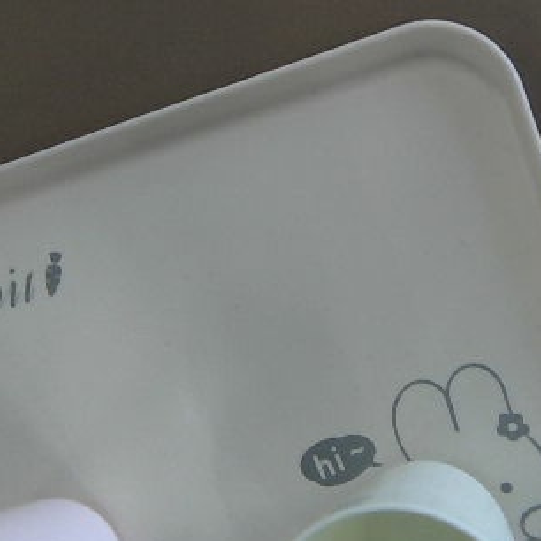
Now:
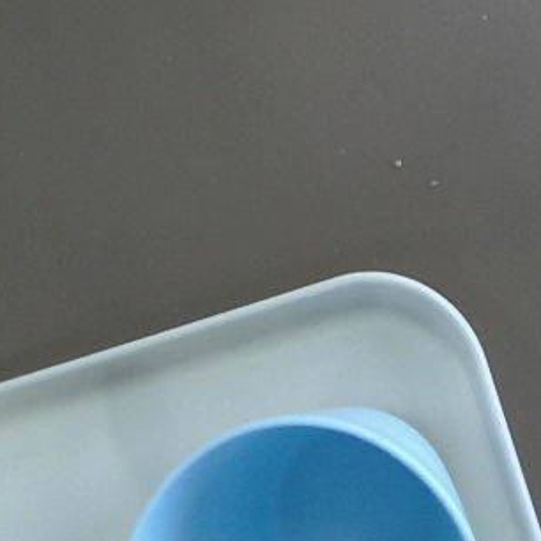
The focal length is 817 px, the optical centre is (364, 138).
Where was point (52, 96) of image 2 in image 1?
out of view
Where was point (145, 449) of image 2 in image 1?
[244, 173]
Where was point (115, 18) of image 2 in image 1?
out of view
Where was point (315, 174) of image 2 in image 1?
out of view
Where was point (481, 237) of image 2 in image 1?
out of view
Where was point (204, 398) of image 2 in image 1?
[291, 131]
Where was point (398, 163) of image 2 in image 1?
out of view
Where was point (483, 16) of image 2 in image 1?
out of view
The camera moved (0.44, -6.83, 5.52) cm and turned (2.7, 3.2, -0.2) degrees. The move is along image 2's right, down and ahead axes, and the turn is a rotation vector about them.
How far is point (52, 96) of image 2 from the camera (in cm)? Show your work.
In image 1: out of view, so can't triangulate
Estimated depth: about 27.8 cm
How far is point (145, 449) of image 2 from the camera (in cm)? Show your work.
In image 1: (244, 173)
Lens distortion: small
Corrected for the turn = (244, 173) rotated by (-2.7, -3.2, 0.2) degrees = (196, 212)
Shift in y = 212 - 449 = -237 px
Pixels from centre = 212 - 138 = 74 px
Depth = (focal length * move down - pixels from centre * move ahead) / shift = (817 * (-6.83) - 74 * 5.52) / (-237) = (-5580.11 - 408.48) / (-237) = -5988.59 / (-237) = 25.3 cm
